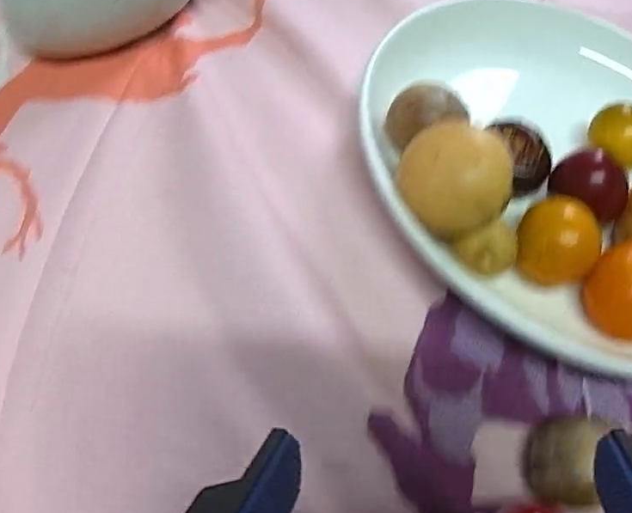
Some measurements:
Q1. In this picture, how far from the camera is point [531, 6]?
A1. 29.8 cm

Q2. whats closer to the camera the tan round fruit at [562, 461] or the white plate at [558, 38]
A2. the tan round fruit

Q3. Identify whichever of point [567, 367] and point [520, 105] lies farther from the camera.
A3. point [520, 105]

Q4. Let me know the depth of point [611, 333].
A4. 19.7 cm

